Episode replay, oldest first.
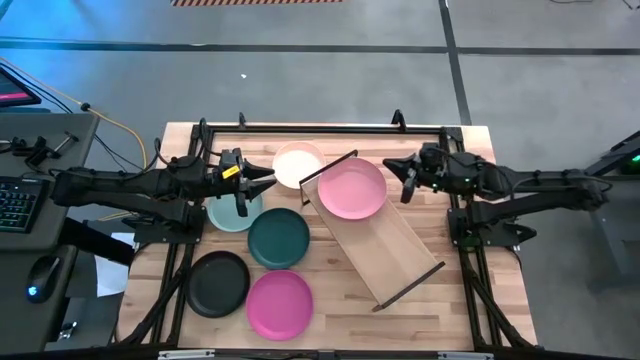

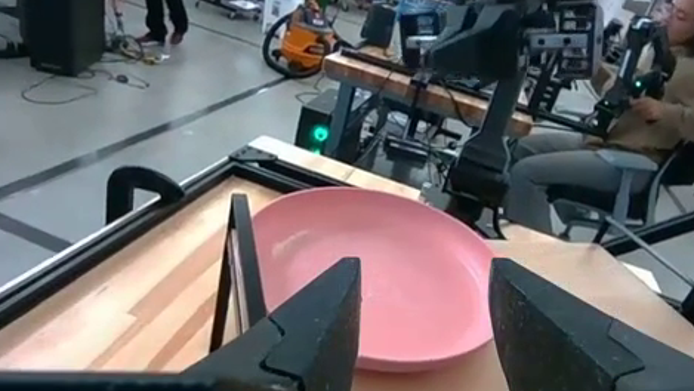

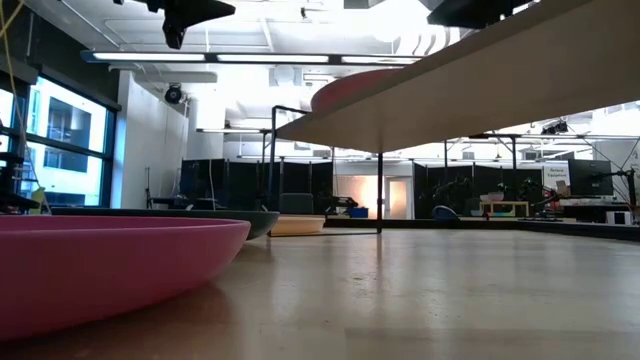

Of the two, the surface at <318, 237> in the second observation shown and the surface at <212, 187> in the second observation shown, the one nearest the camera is the surface at <318, 237> in the second observation shown.
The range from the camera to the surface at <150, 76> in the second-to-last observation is 3.7 metres.
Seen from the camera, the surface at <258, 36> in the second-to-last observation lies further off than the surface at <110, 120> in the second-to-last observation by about 2.5 metres.
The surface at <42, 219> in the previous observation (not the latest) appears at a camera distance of 2.0 metres.
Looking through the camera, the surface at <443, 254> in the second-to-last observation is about 0.4 metres away.
